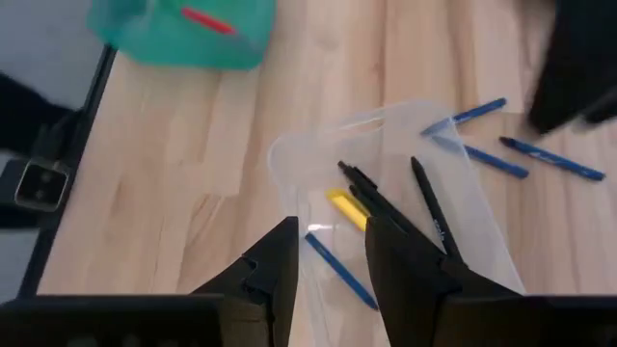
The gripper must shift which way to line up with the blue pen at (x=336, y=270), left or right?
right
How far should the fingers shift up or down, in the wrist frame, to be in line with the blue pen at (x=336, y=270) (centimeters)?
12.3 centimeters down
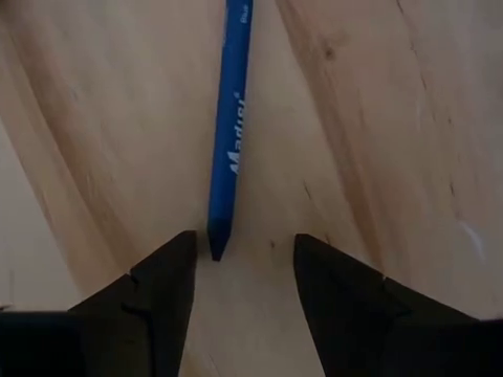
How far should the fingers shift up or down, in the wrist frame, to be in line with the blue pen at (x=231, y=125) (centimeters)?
3.9 centimeters up
